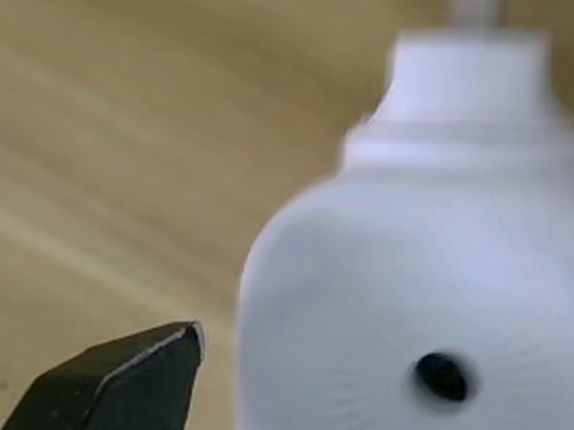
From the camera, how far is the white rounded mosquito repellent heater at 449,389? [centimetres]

9.0 cm

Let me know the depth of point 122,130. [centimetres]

12.8 cm

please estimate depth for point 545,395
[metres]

0.085 m

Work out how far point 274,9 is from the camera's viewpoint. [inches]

4.6 in

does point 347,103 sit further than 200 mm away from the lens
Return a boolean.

false

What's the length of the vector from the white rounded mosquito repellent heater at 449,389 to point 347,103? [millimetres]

44 mm

